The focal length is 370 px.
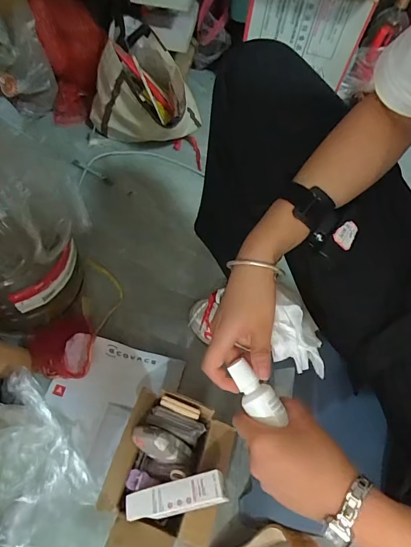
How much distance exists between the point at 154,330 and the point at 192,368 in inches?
4.60

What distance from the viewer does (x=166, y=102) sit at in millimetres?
944

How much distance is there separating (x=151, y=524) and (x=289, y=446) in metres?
0.361

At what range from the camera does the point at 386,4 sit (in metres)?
1.140

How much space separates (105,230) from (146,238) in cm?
10.0

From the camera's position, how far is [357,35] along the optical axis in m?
1.108

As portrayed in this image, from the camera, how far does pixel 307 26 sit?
1065mm

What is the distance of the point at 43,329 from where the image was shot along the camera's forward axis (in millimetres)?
758

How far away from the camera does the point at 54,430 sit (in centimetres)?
51.9

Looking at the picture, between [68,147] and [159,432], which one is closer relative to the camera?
[159,432]

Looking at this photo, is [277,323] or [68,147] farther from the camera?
[68,147]

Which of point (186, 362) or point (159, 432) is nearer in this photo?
point (159, 432)

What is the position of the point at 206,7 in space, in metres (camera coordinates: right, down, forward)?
(0.001, -0.897, 1.217)

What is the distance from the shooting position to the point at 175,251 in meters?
0.903

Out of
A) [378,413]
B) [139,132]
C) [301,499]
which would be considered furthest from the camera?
[139,132]

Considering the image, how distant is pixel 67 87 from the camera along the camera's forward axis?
967 mm

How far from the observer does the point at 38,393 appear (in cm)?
53.4

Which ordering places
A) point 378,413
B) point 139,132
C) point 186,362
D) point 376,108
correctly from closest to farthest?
point 376,108, point 378,413, point 186,362, point 139,132

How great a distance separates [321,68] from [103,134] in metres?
0.721

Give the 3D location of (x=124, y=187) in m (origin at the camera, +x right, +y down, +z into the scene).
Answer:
(-0.212, -0.227, 0.958)

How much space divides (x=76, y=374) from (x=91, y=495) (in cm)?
24.4

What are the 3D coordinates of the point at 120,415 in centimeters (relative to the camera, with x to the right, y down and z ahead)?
(-16.3, 27.3, 71.3)

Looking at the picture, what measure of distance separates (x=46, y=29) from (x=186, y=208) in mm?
538
